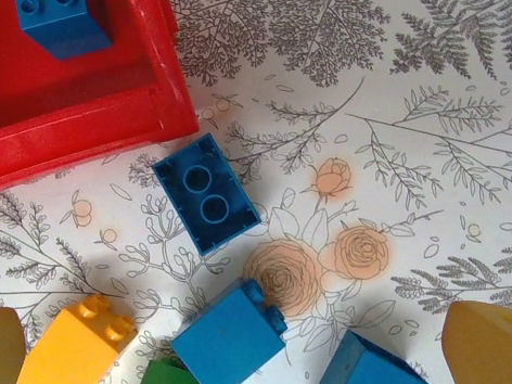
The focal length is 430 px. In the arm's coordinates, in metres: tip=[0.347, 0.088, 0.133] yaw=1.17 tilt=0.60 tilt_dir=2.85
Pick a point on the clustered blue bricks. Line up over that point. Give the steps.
Clustered blue bricks: pixel (228, 341)
Where the gripper would land: (248, 278)
Offset right in the image ≈ -0.008 m
Offset up in the image ≈ -0.024 m
Image right, in the arm's axes = (cos(yaw), sin(yaw)) = (cos(1.17), sin(1.17)) = (0.390, 0.921)
Image up, in the arm's axes = (-sin(yaw), cos(yaw)) = (-0.921, 0.390)
Move = offset right × image right + offset up × image up = -0.008 × (0.390, 0.921) + (-0.024) × (-0.921, 0.390) = (0.019, -0.017) m
New position = tip + move = (0.347, 0.088) + (0.019, -0.017) = (0.366, 0.071) m
Distance to move = √(0.019² + (-0.017)²) = 0.025 m
Lined up before the move (within 0.02 m)? 0.025 ≥ 0.02, so no
